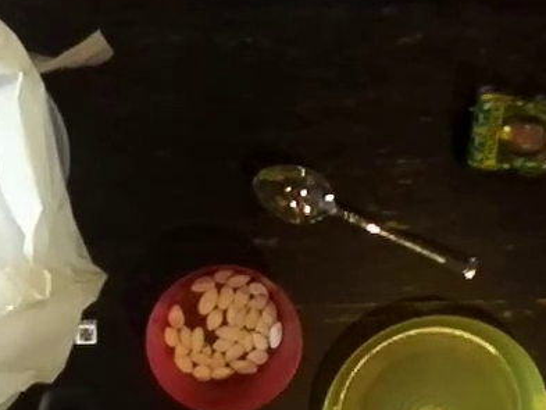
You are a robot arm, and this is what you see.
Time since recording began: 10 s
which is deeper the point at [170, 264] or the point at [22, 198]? point at [170, 264]
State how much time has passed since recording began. 10 s
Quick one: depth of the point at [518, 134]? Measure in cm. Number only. 80.6
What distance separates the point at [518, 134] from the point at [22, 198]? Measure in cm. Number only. 42.9
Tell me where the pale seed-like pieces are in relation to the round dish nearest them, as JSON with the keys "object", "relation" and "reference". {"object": "pale seed-like pieces", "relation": "in", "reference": "red bowl"}
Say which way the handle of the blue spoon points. The spoon is shiny silver, not blue; its handle points to the lower right.
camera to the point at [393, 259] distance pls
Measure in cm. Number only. 82.6
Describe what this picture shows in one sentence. A dark tabletop seen from above holds a shiny spoon, a red bowl of pale seed-like pieces, a round yellow-green container, a small green-and-yellow patterned item and a crumpled whitish sheet or bag at the left.
